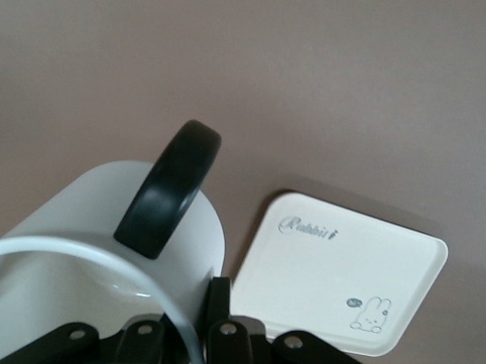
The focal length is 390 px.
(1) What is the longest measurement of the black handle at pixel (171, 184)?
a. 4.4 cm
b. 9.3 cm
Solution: a
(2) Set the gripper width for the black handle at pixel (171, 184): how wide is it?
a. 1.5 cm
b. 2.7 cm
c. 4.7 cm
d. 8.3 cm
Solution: a
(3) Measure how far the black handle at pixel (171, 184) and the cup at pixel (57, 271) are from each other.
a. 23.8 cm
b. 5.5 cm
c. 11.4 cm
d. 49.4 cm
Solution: c
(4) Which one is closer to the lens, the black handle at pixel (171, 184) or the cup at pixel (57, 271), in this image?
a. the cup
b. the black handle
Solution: b
